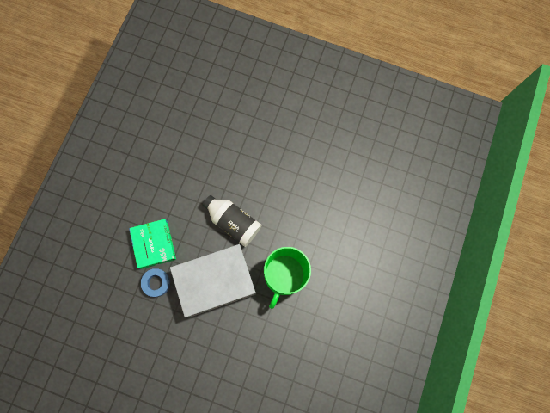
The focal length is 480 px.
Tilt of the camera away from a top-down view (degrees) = 13
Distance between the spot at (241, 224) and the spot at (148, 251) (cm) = 21.0
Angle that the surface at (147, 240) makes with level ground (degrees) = 0
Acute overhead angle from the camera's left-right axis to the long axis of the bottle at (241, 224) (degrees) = 37
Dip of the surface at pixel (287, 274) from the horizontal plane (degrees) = 0
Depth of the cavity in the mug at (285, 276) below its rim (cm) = 10.7
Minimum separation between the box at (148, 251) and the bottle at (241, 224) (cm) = 8.6
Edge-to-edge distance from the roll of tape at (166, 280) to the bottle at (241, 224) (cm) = 14.7
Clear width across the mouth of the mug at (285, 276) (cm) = 8.7
